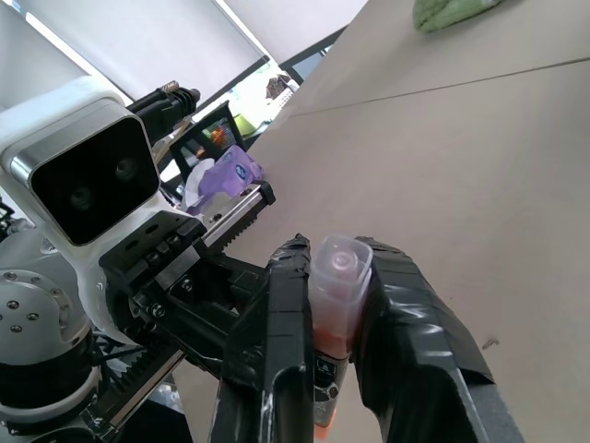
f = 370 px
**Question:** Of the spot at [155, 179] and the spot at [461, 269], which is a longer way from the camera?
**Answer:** The spot at [461, 269].

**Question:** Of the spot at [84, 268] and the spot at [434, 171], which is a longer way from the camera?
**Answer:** The spot at [434, 171].

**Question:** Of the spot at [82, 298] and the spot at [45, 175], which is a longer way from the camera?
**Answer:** The spot at [82, 298].

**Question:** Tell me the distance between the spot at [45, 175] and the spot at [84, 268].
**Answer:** 4.5 cm.

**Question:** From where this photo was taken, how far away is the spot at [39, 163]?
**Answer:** 10.9 cm.

